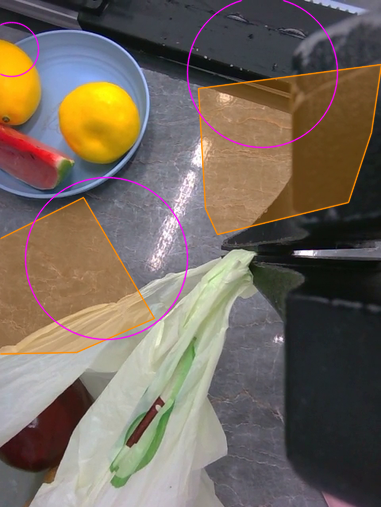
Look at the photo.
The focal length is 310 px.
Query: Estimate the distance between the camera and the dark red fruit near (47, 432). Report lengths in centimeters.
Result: 21.8 centimetres from the camera.
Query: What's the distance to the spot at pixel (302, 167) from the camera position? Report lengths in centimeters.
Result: 3.3 centimetres.
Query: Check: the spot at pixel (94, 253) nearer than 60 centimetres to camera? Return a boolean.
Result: True
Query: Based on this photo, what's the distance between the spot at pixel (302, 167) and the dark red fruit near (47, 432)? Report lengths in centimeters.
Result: Around 25.8 centimetres.
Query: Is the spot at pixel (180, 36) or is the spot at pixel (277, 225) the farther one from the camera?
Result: It's the spot at pixel (180, 36).
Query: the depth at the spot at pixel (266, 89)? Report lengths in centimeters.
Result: It's roughly 35.4 centimetres from the lens.
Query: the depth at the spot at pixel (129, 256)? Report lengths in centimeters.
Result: The spot at pixel (129, 256) sits about 31.3 centimetres away.
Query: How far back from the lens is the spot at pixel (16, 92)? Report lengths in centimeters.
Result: Depth: 30.3 centimetres.
